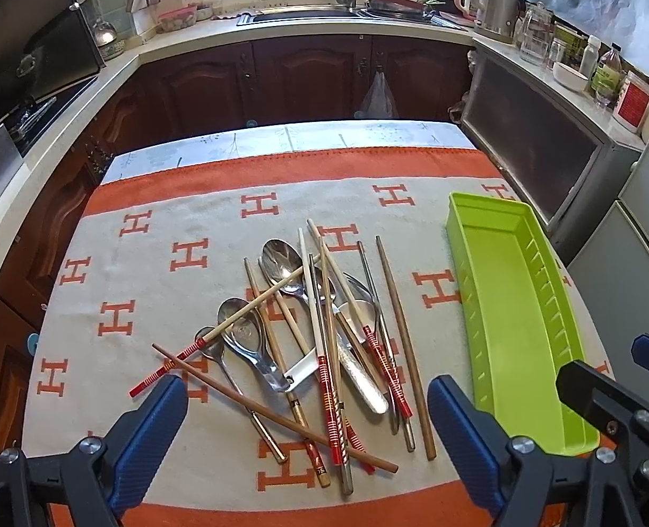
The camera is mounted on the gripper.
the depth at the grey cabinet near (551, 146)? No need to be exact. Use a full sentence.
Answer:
Measured from the camera, the grey cabinet near (551, 146) is 66 centimeters away.
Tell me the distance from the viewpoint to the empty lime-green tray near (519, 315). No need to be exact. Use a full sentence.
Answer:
From where the picture was taken, the empty lime-green tray near (519, 315) is about 31 centimeters away.
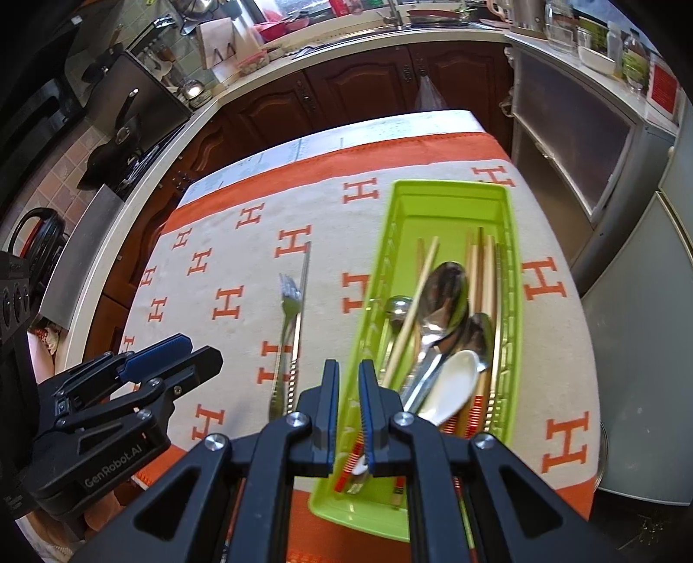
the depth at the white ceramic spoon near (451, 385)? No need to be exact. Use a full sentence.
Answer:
Measured from the camera, the white ceramic spoon near (451, 385) is 17 centimeters away.
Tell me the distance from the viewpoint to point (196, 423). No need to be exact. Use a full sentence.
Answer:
From where the picture was taken, point (196, 423) is about 25 centimeters away.
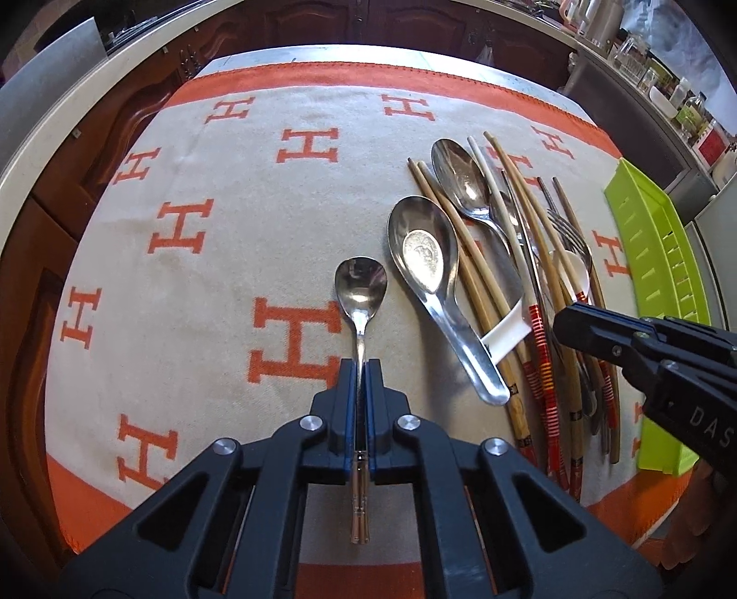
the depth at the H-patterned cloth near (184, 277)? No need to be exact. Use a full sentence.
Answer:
Measured from the camera, the H-patterned cloth near (184, 277) is 15 centimeters away.
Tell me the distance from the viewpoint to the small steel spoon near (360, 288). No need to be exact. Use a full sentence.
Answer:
From where the picture was taken, the small steel spoon near (360, 288) is about 14 centimeters away.
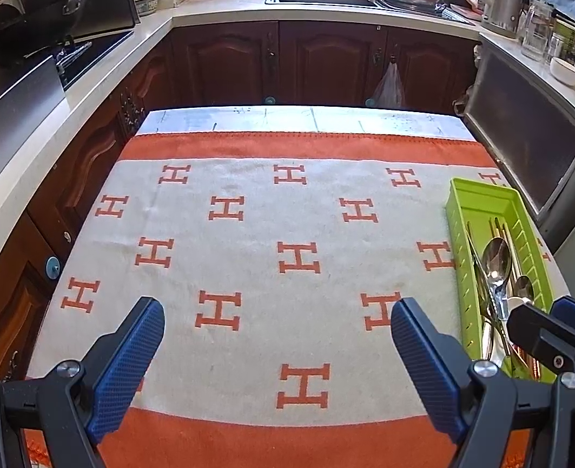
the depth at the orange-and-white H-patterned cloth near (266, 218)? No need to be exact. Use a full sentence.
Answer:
Measured from the camera, the orange-and-white H-patterned cloth near (266, 218) is 43 centimeters away.
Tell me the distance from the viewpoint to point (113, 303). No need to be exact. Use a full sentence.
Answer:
From where the picture was taken, point (113, 303) is about 34 centimeters away.
